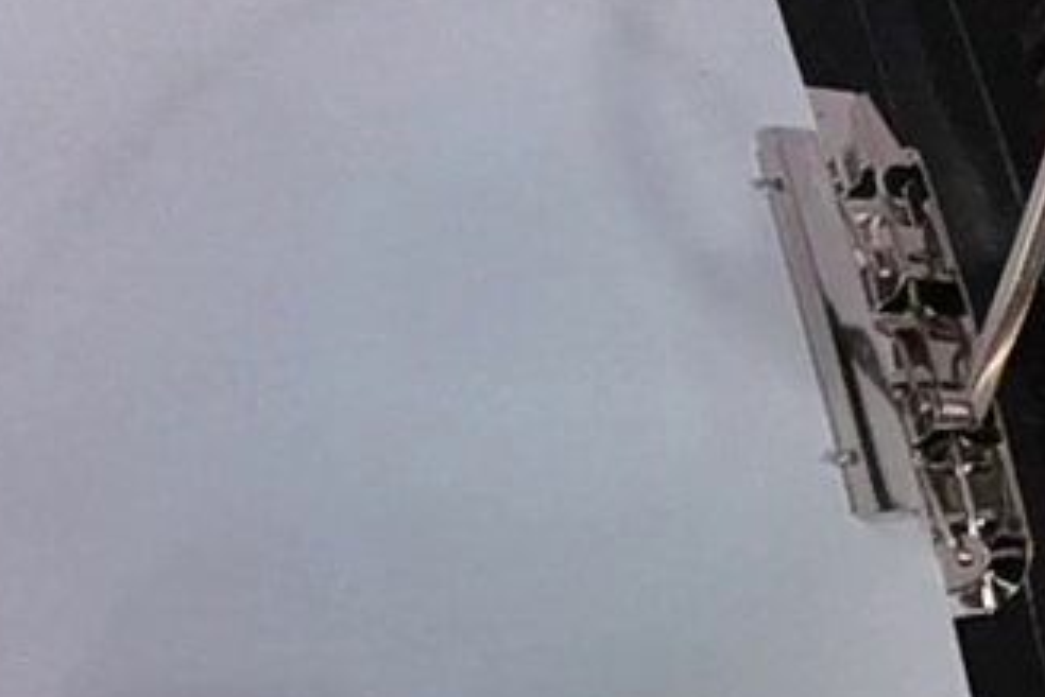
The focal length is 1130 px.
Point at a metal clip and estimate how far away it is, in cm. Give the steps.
Pixel: (868, 249)
Edge pixels: (817, 373), (975, 332)
Apparent size = sqrt((975 - 817)**2 + (373 - 332)**2) = 163 px
Real size ~ 2.7 cm
Distance = focal length * real size / apparent size = 1130 * 2.7 / 163 = 18.7 cm
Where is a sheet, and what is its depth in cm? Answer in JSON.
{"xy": [253, 517], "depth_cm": 16.5}
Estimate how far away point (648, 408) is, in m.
0.177
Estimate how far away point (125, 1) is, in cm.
18.6
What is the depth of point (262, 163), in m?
0.181
